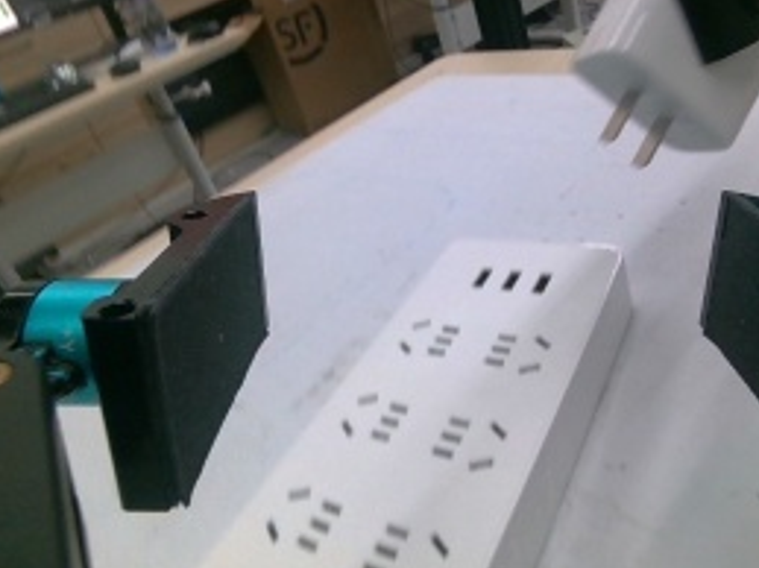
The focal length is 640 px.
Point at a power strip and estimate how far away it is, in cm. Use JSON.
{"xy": [417, 481], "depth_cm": 19.8}
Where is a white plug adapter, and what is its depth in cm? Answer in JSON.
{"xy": [684, 98], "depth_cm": 16.3}
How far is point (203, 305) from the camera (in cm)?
8.0
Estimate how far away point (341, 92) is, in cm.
269.3
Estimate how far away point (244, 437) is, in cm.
28.0
